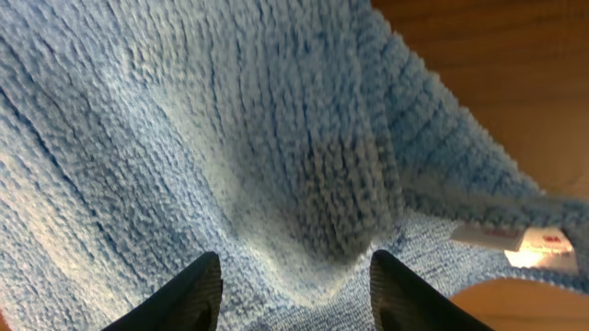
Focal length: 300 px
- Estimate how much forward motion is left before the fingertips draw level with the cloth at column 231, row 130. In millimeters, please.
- 30 mm
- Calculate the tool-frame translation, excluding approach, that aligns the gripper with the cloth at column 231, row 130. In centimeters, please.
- 2.2 cm left; 3.8 cm up
